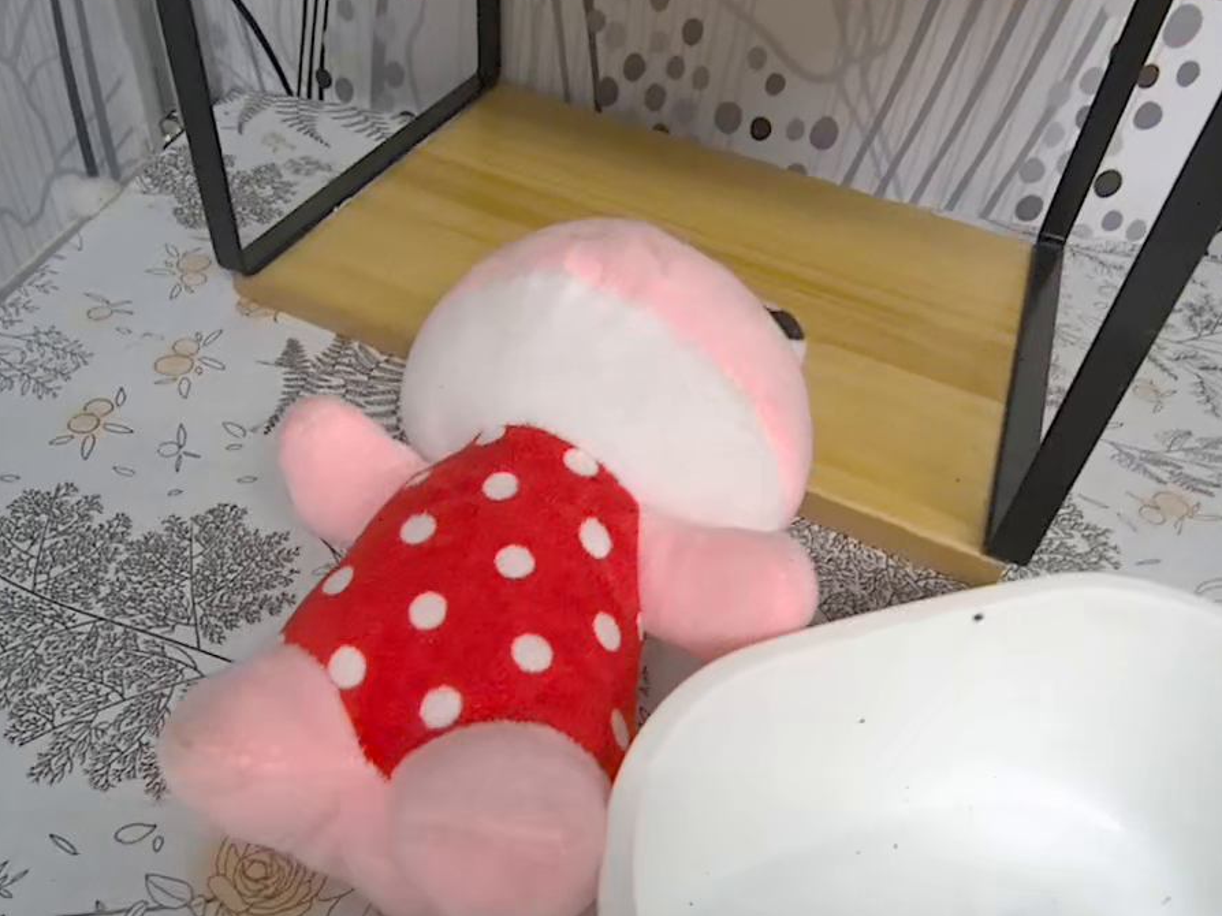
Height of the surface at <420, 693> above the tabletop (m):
0.059
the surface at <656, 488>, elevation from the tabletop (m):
0.064
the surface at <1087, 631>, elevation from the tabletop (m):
0.054
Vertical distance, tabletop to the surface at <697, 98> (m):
0.018
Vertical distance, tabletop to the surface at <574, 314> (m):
0.083
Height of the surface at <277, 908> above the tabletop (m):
0.000
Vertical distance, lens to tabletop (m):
0.209
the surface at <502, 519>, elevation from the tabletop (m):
0.067
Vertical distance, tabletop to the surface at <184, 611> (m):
0.000
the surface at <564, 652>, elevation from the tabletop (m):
0.062
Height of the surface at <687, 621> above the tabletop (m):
0.052
